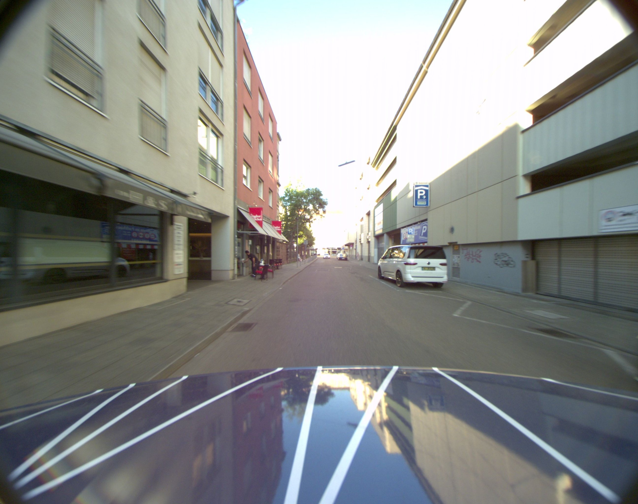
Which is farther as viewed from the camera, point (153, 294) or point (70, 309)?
point (153, 294)

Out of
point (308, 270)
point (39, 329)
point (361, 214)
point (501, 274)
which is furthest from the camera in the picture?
point (361, 214)

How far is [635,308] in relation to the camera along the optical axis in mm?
5534

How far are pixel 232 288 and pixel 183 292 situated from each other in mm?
2375

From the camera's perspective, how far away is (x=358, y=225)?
47.3m

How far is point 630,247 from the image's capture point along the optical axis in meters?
5.62

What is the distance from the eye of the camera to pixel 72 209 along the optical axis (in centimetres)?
695

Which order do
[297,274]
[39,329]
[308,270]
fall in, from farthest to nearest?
[308,270]
[297,274]
[39,329]

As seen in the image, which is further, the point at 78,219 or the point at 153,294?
the point at 78,219

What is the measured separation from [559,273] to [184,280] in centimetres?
1223

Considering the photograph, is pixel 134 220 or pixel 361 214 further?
pixel 361 214

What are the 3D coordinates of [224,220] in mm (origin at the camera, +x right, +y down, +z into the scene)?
(-4453, -1598, 10418)

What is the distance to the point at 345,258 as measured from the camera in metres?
47.4

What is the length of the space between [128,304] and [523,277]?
12511mm

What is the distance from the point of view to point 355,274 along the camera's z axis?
16.5 metres

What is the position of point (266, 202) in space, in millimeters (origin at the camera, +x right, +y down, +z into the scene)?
(-4048, -3928, 16884)

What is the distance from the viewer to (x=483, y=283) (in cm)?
1032

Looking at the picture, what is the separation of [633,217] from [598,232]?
0.70 metres

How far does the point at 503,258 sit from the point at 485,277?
1.41 m

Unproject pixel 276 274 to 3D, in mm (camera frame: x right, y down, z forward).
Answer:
(-3010, 1364, 15259)

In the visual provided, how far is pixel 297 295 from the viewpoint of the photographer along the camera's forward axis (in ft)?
29.3

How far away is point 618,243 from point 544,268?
229 centimetres

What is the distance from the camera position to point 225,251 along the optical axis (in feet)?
34.2
